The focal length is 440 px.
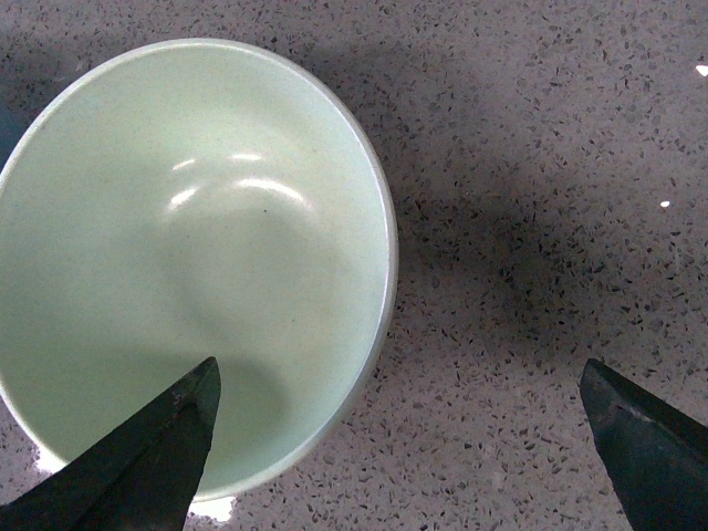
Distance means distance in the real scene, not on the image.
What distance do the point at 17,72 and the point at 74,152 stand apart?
0.113 meters

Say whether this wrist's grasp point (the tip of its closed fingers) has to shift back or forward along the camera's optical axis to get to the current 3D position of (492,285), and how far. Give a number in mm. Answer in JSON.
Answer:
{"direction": "forward", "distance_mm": 57}

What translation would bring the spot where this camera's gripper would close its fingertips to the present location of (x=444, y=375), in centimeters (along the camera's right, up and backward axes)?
(2.4, -1.5, -5.8)

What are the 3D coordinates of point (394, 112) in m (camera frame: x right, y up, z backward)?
(0.015, 0.061, -0.169)

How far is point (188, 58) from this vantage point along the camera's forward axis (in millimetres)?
123

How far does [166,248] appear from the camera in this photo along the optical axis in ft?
0.584

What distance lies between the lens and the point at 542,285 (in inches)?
6.06

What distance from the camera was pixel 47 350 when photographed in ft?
0.468

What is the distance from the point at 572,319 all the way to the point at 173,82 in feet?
0.496

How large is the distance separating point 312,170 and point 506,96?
0.251 feet

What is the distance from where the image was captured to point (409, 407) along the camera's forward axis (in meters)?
0.159

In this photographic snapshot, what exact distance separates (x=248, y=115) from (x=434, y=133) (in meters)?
0.068

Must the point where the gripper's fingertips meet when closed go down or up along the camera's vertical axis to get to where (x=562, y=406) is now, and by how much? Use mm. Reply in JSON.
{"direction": "down", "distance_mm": 24}

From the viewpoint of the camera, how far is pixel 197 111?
5.81 inches

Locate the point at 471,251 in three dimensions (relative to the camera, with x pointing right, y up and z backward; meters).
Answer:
(0.042, 0.007, -0.160)

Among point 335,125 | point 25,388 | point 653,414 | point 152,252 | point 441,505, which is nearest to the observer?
point 653,414

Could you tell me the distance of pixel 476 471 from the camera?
0.502ft

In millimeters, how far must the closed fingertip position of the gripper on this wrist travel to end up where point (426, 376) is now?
63

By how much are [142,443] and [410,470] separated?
0.111m

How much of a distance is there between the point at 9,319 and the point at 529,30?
0.668 ft

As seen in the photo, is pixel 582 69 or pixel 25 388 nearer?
pixel 25 388

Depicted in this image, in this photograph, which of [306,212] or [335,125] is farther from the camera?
[306,212]

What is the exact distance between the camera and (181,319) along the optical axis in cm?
18.1

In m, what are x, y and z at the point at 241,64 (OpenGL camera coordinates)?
(-0.031, 0.057, -0.120)

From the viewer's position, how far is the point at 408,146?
0.548ft

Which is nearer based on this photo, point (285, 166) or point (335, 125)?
point (335, 125)

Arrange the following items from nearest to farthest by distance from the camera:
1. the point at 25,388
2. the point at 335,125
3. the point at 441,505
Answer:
the point at 335,125
the point at 25,388
the point at 441,505
